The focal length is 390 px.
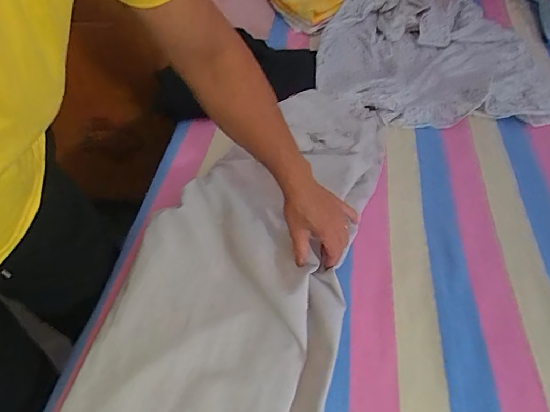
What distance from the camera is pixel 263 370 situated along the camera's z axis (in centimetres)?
44.6

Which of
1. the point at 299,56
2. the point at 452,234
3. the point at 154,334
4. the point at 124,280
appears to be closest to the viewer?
the point at 154,334

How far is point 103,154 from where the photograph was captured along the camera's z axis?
1.061 m

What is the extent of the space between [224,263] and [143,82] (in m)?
0.571

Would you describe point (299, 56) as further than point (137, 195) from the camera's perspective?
No

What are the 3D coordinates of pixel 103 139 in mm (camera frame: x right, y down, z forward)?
(-450, -172, 1056)

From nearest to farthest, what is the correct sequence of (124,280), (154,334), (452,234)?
(154,334)
(124,280)
(452,234)

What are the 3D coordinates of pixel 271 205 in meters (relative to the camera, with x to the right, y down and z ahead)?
(-0.006, 0.000, 0.617)

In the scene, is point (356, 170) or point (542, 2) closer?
point (356, 170)

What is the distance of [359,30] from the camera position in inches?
37.29

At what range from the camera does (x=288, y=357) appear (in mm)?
454

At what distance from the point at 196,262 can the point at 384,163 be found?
360mm

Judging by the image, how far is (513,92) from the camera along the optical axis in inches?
29.17

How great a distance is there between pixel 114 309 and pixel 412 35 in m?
0.844

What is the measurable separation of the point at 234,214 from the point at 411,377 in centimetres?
32.9

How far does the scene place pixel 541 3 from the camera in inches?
35.60

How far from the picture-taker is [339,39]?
938mm

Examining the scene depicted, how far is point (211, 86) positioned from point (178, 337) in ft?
0.956

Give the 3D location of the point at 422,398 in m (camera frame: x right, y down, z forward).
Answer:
(0.172, 0.226, 0.439)

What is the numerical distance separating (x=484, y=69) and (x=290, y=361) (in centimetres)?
70.4

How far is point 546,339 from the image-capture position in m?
0.466

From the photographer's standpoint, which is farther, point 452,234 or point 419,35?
point 419,35

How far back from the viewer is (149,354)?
45.5cm
